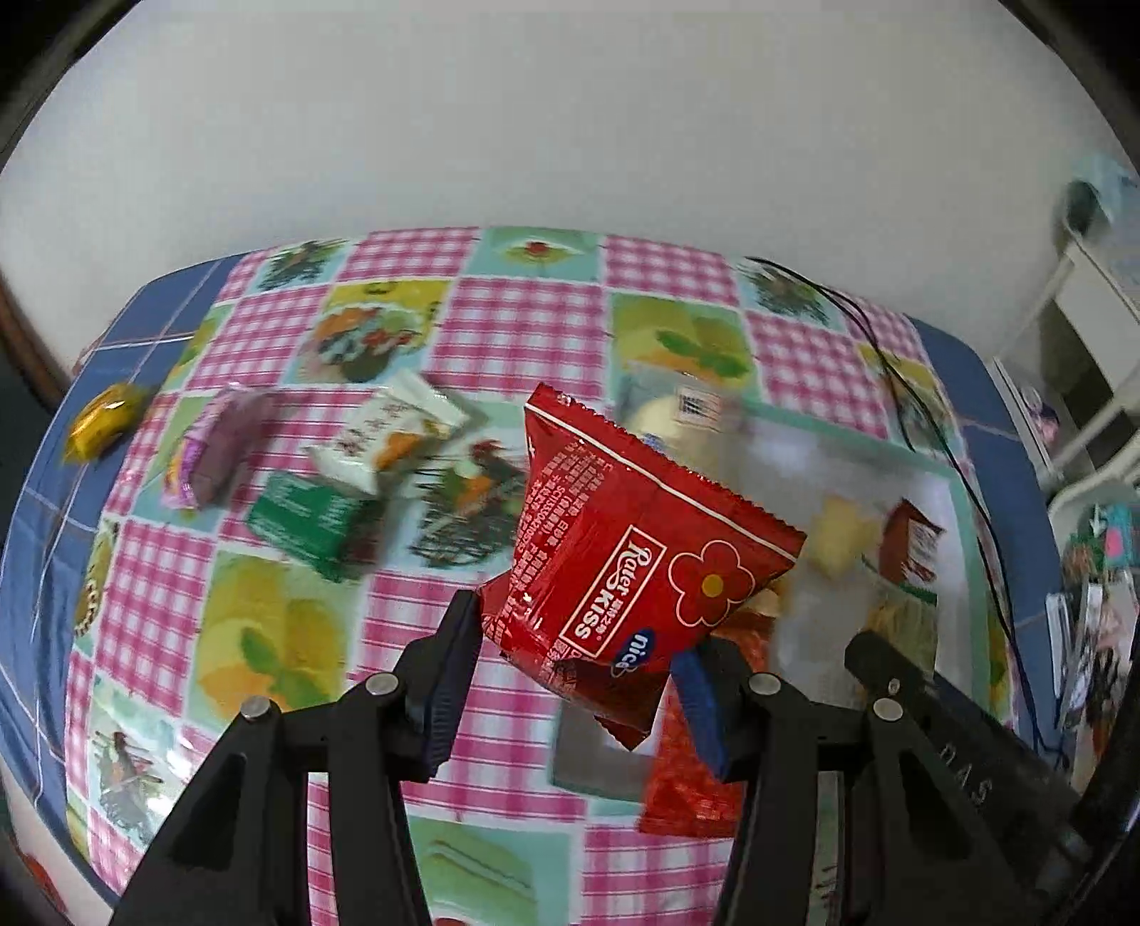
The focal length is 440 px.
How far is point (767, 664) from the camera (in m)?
0.193
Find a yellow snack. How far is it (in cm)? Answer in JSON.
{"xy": [841, 532], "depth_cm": 21.5}
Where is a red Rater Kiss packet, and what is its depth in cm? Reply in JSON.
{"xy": [635, 554], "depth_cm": 8.8}
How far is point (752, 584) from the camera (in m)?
0.089
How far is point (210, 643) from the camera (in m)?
0.188
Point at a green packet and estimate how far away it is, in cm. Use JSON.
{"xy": [306, 518], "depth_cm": 20.7}
